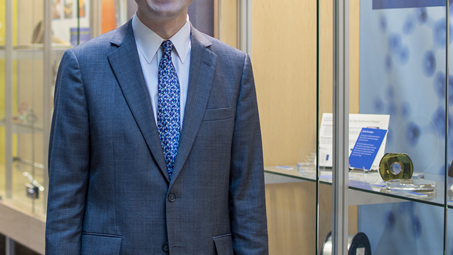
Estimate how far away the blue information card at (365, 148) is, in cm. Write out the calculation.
Opposite edges: (374, 128), (357, 168)
Physical size ≈ 14.3 cm
Apparent size = sqrt((374 - 357)^2 + (168 - 128)^2) = 43 px
Focal length ≈ 570 px
Depth = focal length * physical size / apparent size = 570 * 14.3 / 43 = 189.6 cm
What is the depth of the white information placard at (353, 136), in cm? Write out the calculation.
Opposite edges: (319, 141), (386, 141)
Physical size ≈ 22.1 cm
Apparent size = 386 - 319 = 67 px
Depth = focal length * physical size / apparent size = 570 * 22.1 / 67 = 188.0 cm
